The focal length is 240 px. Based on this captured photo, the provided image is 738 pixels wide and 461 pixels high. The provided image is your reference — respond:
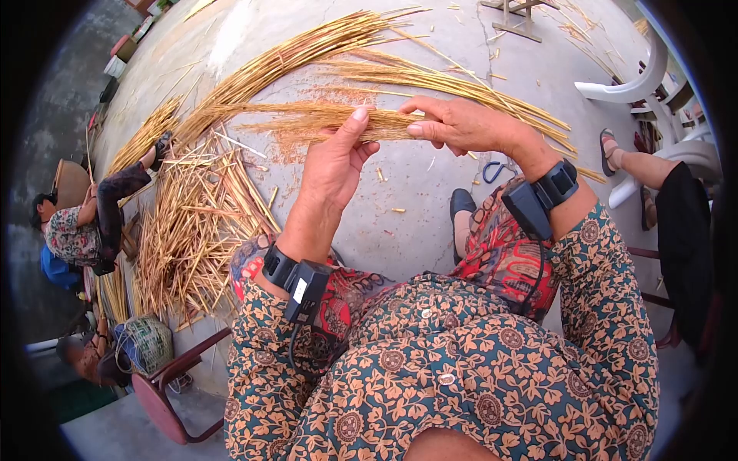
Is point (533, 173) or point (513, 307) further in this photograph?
point (513, 307)

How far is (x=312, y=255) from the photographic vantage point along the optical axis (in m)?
0.26

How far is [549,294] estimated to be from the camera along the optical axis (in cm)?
27.9

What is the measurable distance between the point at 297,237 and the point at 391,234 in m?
0.48

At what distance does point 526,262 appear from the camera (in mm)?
278

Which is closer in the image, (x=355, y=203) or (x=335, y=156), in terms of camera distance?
(x=335, y=156)

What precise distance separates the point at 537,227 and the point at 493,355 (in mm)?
140

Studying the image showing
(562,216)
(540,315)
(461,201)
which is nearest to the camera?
(562,216)

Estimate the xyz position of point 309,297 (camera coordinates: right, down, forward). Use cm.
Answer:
(-5.8, 5.7, 22.5)

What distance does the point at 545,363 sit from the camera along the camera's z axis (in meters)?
0.14

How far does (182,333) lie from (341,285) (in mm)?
1011

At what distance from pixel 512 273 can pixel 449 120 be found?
231 mm

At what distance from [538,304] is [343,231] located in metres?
0.57

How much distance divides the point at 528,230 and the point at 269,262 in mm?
291

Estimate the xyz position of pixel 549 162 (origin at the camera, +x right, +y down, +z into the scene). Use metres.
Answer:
(0.189, -0.080, 0.184)

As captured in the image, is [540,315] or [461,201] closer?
[540,315]

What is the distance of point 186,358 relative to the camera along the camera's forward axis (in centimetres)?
62.4

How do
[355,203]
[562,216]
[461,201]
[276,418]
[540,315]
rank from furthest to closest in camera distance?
[355,203]
[461,201]
[540,315]
[562,216]
[276,418]

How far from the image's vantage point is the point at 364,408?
6.73 inches

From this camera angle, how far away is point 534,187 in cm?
20.5

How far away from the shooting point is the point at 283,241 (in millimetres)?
250

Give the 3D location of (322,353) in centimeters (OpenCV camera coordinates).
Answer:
(-7.4, 18.3, 34.5)

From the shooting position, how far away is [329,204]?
0.25 m
